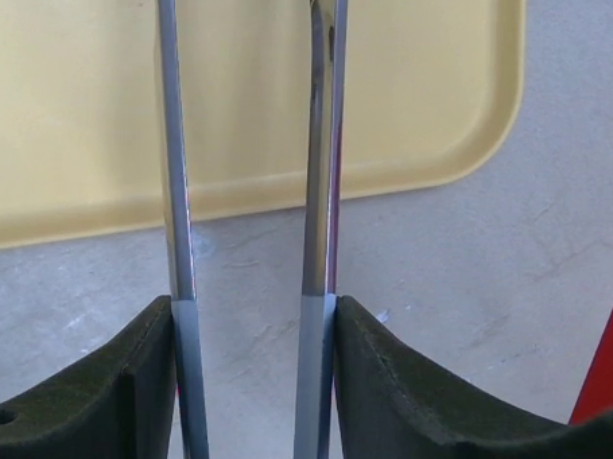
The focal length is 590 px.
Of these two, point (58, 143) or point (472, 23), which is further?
point (472, 23)

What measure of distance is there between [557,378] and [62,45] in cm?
25.6

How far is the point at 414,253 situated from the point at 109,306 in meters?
0.123

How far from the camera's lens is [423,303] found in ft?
0.829

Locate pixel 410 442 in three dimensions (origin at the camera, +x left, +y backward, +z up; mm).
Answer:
(-12, -70, -25)

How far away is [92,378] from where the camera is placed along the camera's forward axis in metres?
0.088

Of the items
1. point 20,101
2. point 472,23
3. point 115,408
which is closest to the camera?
point 115,408

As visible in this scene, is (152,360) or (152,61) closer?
(152,360)

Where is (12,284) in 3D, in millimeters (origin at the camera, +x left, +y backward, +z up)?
(107, -205, -20)

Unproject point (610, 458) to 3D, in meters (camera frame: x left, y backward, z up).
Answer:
(-0.019, -0.037, -0.014)

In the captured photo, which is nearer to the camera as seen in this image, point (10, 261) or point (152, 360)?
point (152, 360)

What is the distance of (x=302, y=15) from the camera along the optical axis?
0.205 metres

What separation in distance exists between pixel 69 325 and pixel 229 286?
0.205 ft

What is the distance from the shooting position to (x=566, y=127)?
24.7 cm

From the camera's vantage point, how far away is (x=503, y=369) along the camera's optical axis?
0.896ft

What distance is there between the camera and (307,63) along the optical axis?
209 millimetres

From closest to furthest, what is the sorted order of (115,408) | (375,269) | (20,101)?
1. (115,408)
2. (20,101)
3. (375,269)

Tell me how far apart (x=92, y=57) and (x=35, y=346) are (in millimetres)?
109

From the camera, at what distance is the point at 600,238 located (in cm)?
26.7

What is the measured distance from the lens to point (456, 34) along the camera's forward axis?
8.68 inches

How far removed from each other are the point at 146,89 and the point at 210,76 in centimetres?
2.3

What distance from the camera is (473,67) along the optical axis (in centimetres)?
22.6

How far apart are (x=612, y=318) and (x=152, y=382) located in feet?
0.799
